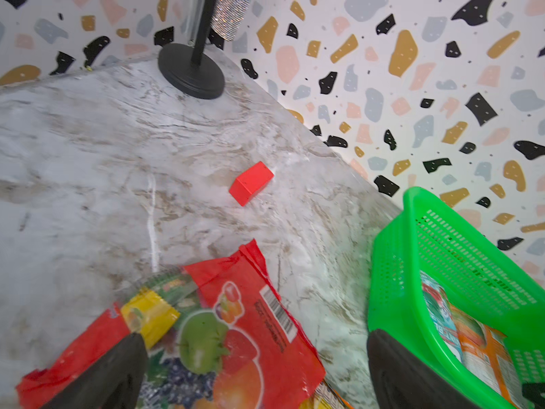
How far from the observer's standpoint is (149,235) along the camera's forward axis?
21.6 centimetres

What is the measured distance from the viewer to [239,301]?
0.581 feet

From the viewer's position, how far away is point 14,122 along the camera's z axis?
0.663 ft

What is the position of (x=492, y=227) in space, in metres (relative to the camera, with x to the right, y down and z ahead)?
(0.454, 0.045, 0.514)

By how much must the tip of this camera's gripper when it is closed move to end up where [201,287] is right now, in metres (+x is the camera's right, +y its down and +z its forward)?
(-0.046, 0.005, 0.074)

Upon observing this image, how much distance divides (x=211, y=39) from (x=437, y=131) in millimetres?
481

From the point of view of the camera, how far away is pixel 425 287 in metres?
0.348

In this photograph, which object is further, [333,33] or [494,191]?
[494,191]

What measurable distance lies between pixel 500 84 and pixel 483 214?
236 millimetres

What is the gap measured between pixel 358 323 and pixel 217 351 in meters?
0.210

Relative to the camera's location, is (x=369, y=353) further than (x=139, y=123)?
No

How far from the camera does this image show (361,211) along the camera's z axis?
1.428ft

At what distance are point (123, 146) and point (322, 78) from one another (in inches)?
14.88

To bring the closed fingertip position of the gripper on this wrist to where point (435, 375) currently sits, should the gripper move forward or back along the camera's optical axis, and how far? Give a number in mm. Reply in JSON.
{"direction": "back", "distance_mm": 22}

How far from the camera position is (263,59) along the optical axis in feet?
1.560

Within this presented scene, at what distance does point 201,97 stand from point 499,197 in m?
0.583

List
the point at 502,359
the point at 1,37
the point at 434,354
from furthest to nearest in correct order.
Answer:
the point at 502,359, the point at 1,37, the point at 434,354

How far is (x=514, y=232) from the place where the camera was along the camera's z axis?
1.656 ft

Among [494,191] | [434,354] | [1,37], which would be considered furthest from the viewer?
[494,191]

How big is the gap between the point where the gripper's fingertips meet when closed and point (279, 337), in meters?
0.102

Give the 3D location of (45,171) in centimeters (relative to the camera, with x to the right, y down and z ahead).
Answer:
(-20.8, -2.9, 19.5)

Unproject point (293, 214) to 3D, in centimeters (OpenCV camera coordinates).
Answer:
(2.9, 1.4, 34.0)

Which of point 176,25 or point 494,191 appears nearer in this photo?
point 176,25

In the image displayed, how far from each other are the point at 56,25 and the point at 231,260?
36.4 centimetres

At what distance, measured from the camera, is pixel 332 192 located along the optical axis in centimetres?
42.3

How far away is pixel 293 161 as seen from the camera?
0.410 meters

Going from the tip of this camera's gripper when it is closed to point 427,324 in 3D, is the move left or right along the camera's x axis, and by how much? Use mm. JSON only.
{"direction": "right", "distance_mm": 145}
